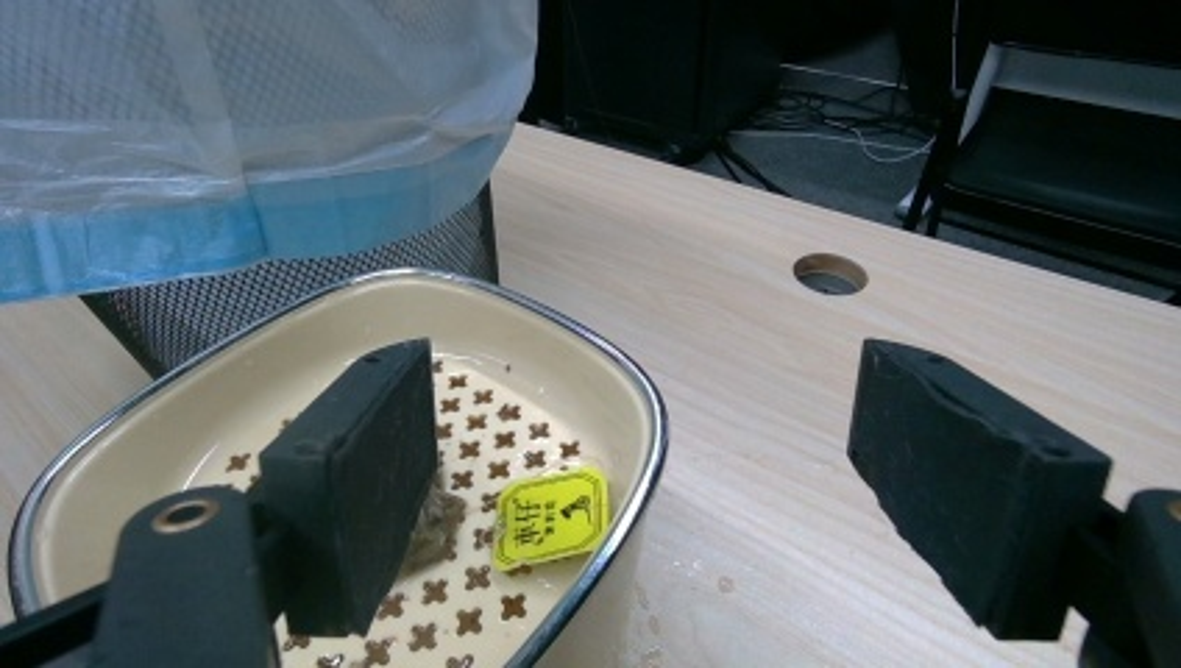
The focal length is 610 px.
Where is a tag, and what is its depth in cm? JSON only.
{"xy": [552, 516], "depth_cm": 16.4}
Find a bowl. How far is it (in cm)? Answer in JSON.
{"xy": [614, 366], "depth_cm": 18.0}
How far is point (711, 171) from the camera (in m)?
1.88
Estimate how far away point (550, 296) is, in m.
0.42
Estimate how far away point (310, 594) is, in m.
0.07
